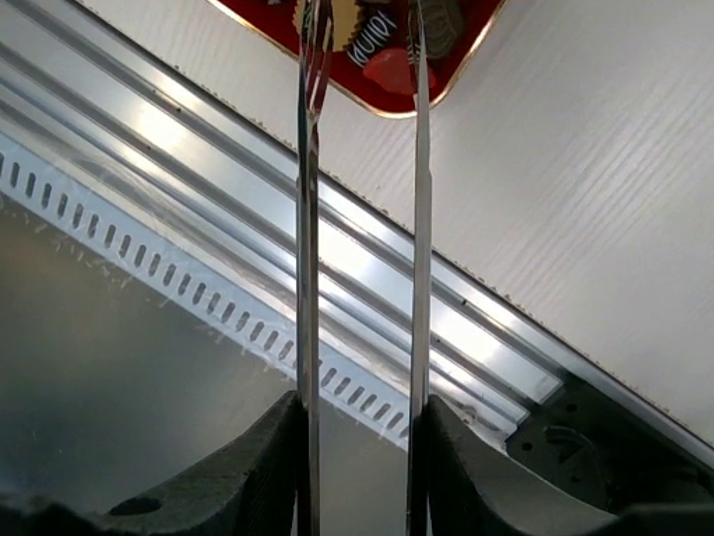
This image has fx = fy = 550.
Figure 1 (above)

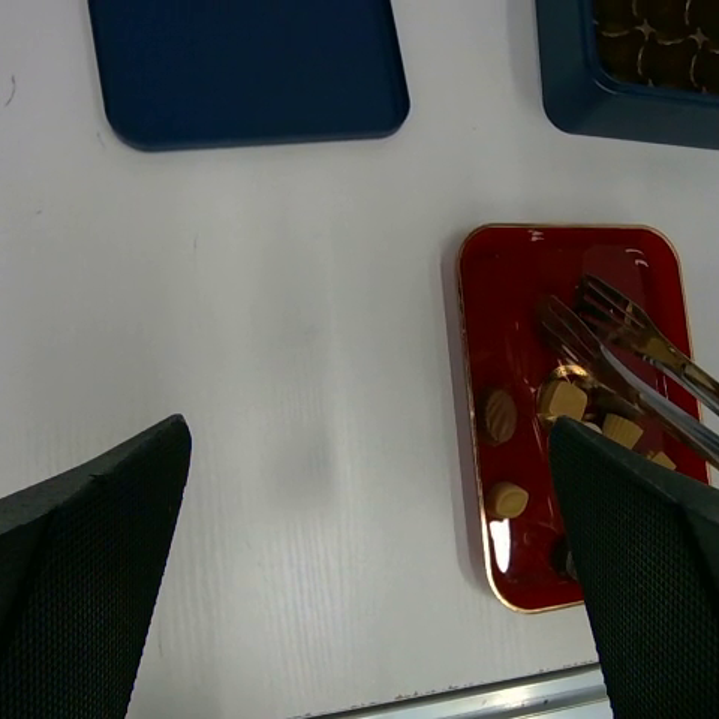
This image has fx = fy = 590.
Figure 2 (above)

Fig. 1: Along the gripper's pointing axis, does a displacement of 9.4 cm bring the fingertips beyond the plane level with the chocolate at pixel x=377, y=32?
nope
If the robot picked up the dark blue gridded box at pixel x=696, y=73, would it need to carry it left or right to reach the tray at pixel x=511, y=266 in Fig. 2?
left
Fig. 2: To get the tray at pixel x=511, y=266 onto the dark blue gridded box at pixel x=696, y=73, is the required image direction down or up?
up
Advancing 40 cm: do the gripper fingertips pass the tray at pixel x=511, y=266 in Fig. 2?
yep
